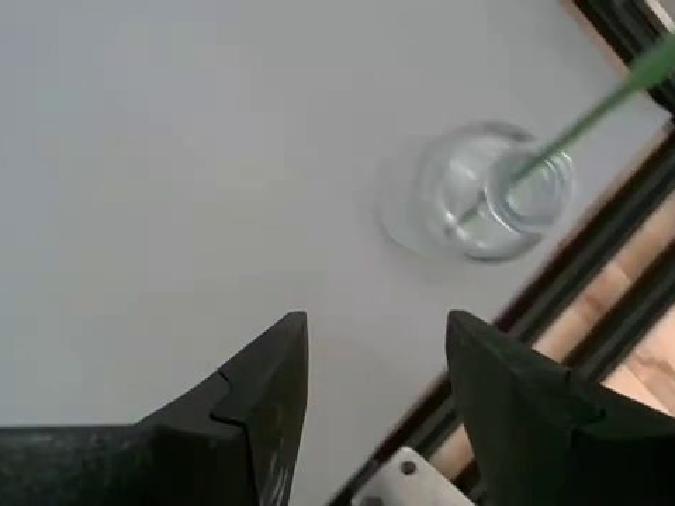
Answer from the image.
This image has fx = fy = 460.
dist point (445, 49) to point (442, 395) (cm): 22
point (647, 284) camera distance (cm): 30
more remote of point (491, 472) and point (378, 242): point (378, 242)
point (540, 305) z distance from camera (cm): 29
true distance point (581, 245) to point (378, 242) (cm): 13
point (442, 395) observed depth (cm): 29
depth at point (445, 49) (cm): 28
sensor-to-point (581, 245) distance (cm): 30
